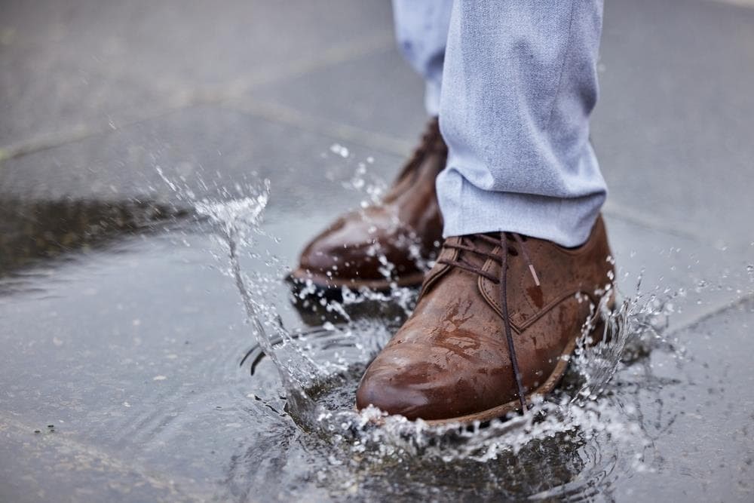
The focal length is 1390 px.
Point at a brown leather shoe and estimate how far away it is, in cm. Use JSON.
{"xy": [489, 328], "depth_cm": 111.2}
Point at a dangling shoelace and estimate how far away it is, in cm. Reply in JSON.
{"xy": [501, 282], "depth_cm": 112.0}
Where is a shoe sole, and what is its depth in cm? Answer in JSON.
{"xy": [528, 397], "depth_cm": 110.8}
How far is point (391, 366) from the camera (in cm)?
107.6
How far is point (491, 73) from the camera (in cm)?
110.8
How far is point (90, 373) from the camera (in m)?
1.163
